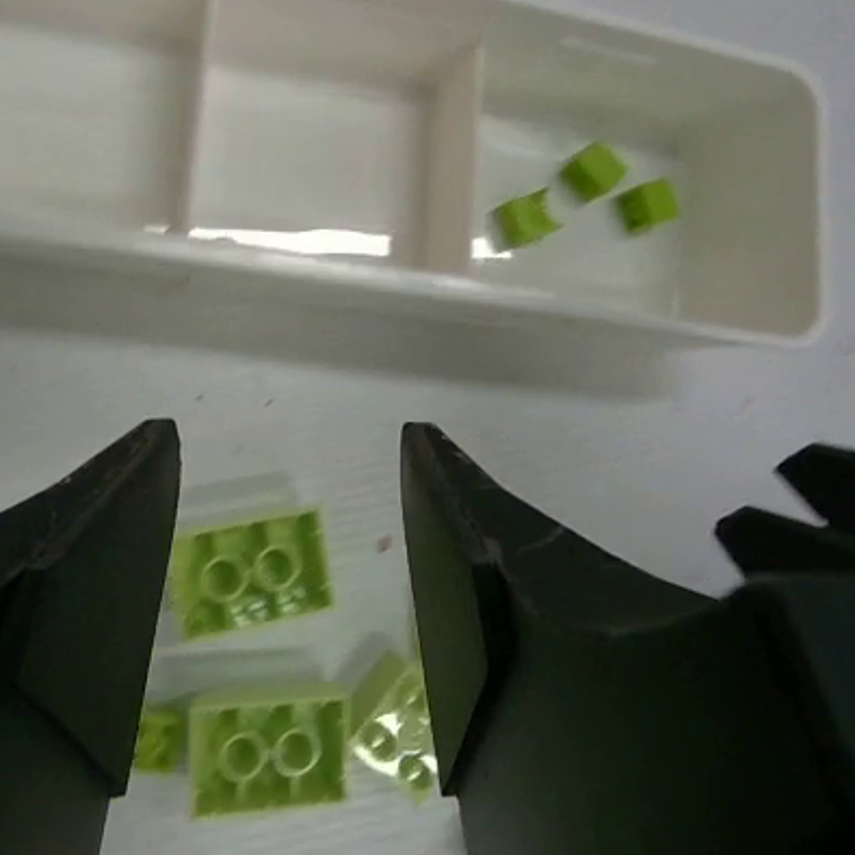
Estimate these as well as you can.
Q: Suppose a hand passes sideways just in front of the lens, blocking the lime green lego brick seen at <258, 572> later than the square lime brick seen at <388, 713>. From which side, left or right, did it enter?
A: right
Q: If this photo were rotated 90 degrees clockwise, would the square lime brick seen at <388, 713> be below or above the lime green lego brick seen at <258, 572>?
A: below
